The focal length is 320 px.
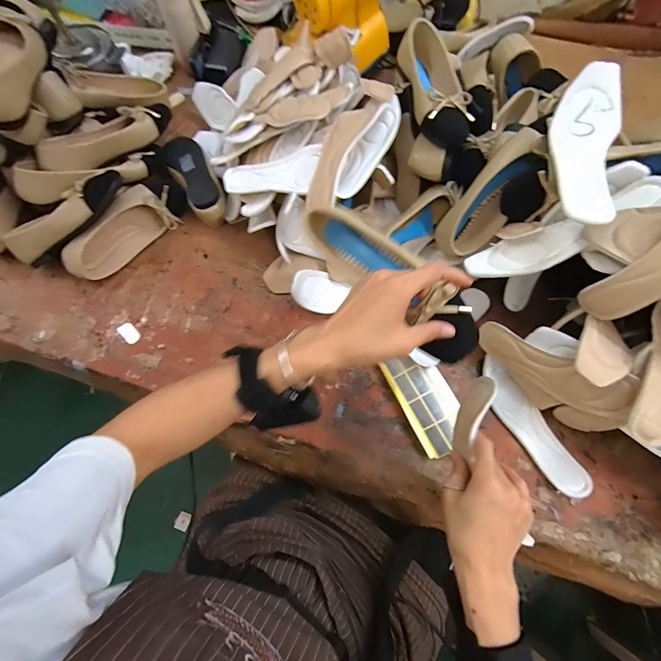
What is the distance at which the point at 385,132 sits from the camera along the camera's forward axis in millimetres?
474

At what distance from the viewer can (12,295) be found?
0.57 m

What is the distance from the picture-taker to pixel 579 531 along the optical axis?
0.42m

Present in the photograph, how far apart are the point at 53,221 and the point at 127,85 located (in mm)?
357

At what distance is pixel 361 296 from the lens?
28.4 cm

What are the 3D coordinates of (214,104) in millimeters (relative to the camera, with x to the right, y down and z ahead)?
(-233, -456, 653)

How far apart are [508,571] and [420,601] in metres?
0.22

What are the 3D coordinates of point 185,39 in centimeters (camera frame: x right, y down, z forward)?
(-30.3, -60.9, 67.7)

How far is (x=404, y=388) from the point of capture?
0.48 m

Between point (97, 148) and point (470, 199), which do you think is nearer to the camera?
point (470, 199)

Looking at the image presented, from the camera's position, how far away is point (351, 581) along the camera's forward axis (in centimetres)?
40.0

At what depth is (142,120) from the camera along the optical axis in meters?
0.54

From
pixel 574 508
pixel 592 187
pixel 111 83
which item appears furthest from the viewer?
pixel 111 83

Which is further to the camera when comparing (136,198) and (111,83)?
(111,83)

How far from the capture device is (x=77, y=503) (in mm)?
218

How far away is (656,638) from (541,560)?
0.64m

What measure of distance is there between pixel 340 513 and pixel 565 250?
0.47m

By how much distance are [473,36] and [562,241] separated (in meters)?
0.57

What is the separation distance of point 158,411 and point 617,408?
53.3cm

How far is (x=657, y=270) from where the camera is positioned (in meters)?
0.35

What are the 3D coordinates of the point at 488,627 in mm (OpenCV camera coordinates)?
(136, 255, 278)

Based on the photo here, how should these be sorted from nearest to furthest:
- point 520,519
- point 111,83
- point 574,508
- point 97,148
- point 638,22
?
point 520,519
point 574,508
point 97,148
point 111,83
point 638,22

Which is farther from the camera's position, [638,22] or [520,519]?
[638,22]
